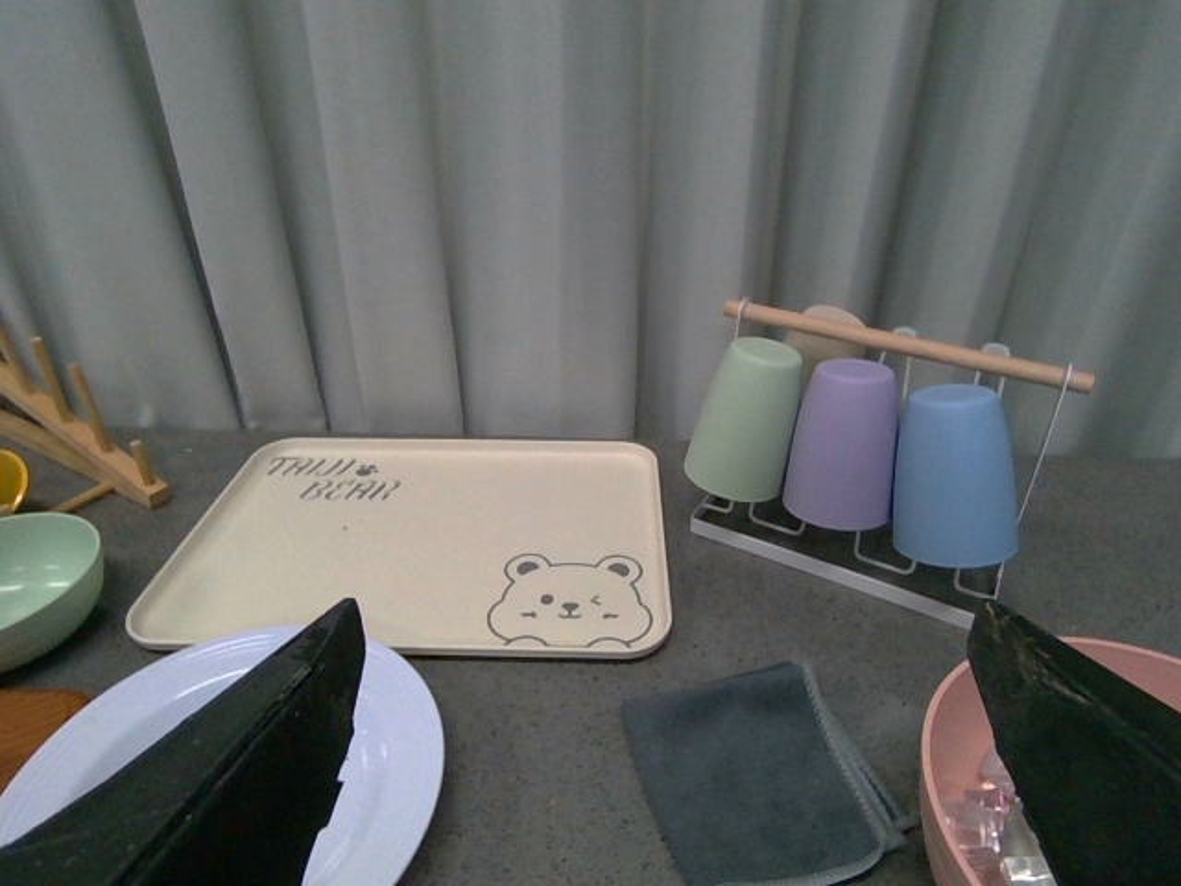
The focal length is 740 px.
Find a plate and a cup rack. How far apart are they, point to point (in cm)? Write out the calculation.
Plate: at (519, 549), depth ≈ 60.1 cm
Cup rack: at (858, 562), depth ≈ 57.3 cm
Offset in the image plane ≈ 26.8 cm
Depth offset = 60.1 - 57.3 = 2.8 cm
Total distance = √(offset in the image plane² + depth offset²) = √(26.8² + 2.8²) = 26.9 cm
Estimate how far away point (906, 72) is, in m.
0.60
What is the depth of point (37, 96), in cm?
59.9
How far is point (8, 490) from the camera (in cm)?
61.8
